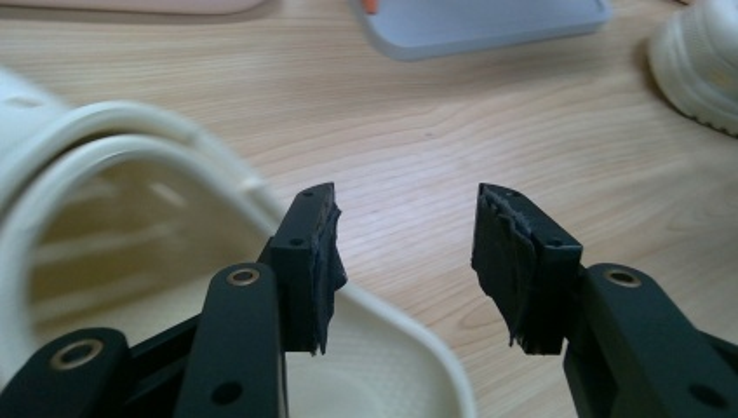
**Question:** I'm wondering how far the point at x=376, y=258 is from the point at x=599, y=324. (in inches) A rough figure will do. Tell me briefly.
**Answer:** Close to 5 inches.

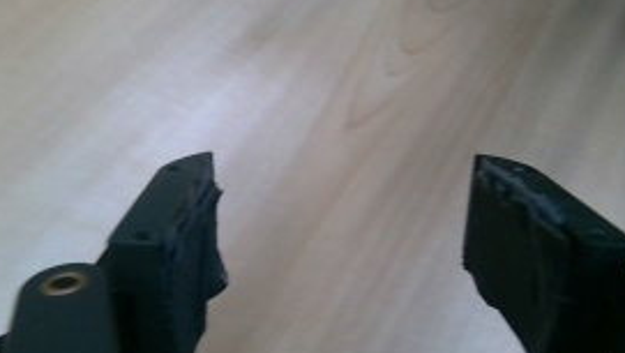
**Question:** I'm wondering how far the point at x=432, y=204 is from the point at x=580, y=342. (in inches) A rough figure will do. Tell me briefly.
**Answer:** Close to 4 inches.

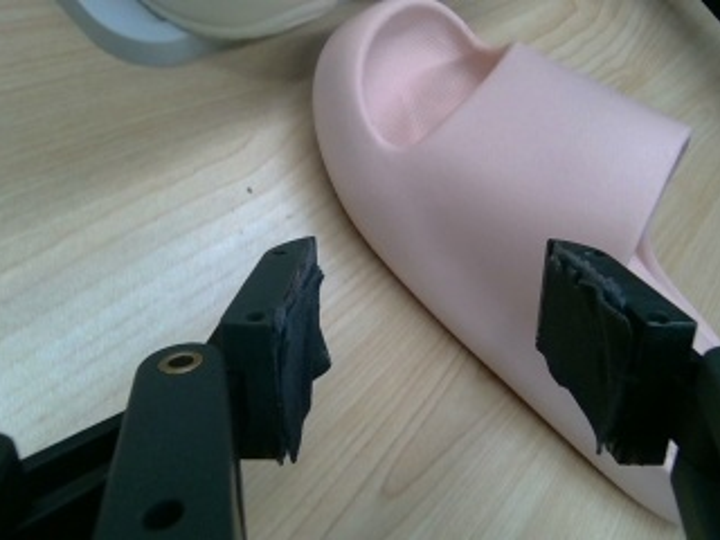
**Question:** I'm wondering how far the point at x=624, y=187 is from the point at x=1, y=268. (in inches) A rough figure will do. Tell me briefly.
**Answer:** Close to 7 inches.

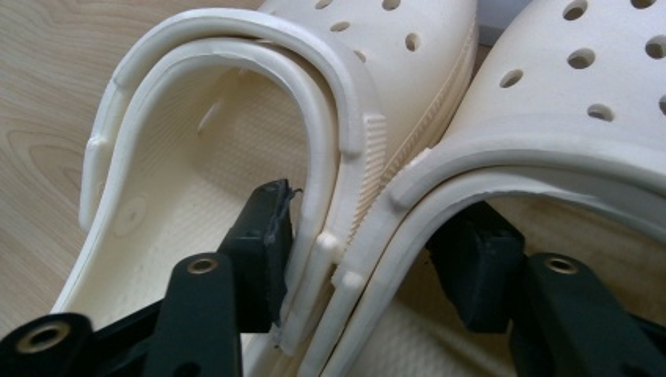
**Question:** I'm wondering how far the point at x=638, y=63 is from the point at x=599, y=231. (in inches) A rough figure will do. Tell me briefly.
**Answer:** Close to 3 inches.

